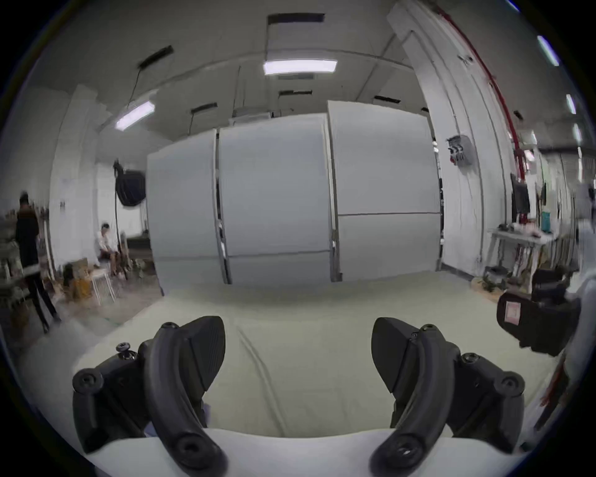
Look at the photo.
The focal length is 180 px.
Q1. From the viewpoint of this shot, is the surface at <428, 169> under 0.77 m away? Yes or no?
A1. No.

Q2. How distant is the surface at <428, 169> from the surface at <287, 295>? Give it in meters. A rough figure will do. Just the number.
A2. 1.8

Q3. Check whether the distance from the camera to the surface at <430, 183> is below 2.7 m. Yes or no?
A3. Yes.

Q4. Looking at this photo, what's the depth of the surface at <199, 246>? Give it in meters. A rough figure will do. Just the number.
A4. 1.5

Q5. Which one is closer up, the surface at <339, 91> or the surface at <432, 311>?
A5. surface at <432, 311>

